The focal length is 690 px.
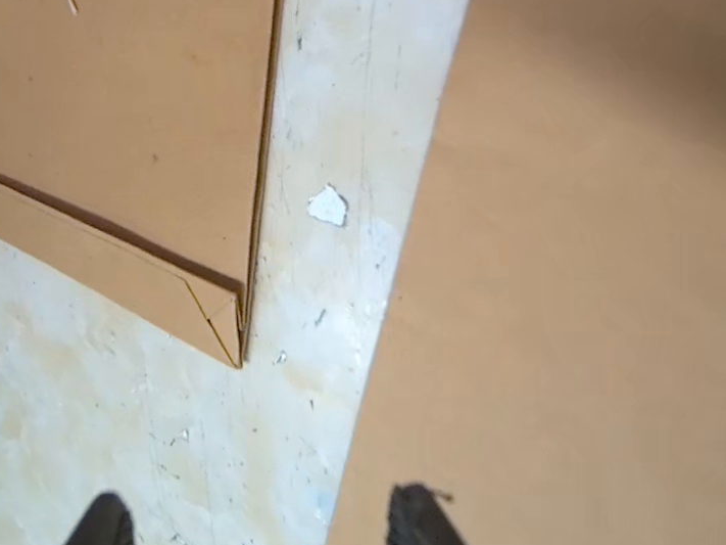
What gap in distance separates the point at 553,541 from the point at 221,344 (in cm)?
11.2

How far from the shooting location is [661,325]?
0.17 meters

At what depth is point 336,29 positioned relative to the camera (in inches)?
7.69

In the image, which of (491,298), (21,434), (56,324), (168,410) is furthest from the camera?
(21,434)

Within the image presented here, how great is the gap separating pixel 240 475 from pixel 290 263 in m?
0.08

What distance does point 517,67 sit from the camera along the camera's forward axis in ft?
0.56

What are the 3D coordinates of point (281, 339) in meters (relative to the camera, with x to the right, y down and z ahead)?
(-0.028, 0.019, 0.231)

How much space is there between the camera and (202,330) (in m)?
0.24

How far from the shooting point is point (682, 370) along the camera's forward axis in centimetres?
17.1

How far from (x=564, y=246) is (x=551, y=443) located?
0.152ft

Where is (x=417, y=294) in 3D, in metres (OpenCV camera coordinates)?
(0.013, 0.004, 0.197)

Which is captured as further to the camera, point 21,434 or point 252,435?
point 21,434

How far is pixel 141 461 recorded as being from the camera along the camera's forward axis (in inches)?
11.02

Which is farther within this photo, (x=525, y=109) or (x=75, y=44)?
(x=75, y=44)

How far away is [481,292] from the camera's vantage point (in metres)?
0.19

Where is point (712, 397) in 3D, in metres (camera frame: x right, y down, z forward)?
(0.073, 0.023, 0.169)

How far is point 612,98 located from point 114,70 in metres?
0.17

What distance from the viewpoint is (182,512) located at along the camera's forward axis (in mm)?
272

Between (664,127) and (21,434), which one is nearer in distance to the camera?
(664,127)

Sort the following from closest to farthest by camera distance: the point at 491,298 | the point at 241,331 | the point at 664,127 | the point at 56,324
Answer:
the point at 664,127
the point at 491,298
the point at 241,331
the point at 56,324

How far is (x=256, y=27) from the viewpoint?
206 millimetres

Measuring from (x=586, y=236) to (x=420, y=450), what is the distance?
0.07 m

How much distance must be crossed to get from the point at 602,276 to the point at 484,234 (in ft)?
0.09
